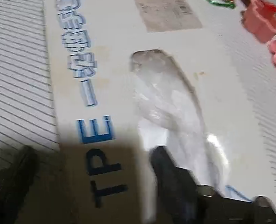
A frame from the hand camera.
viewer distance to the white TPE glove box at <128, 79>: 13.6 centimetres
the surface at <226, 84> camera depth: 15.6 centimetres
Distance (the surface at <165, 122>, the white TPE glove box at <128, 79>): 3.7 centimetres
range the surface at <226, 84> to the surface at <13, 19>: 17.6 centimetres
